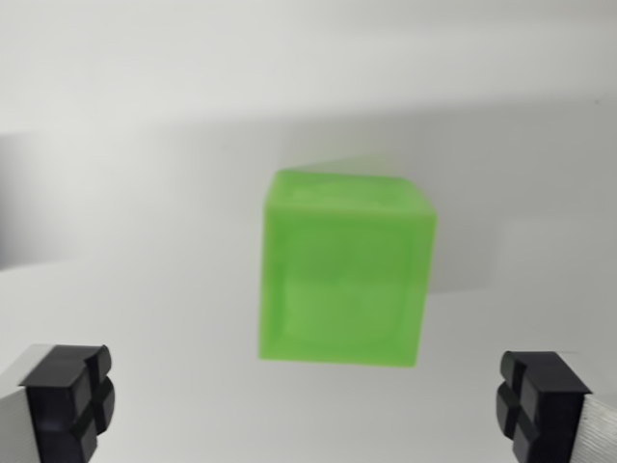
<question>How wide is the green cube from the gripper's point of view?</question>
<answer>2.0 inches.</answer>
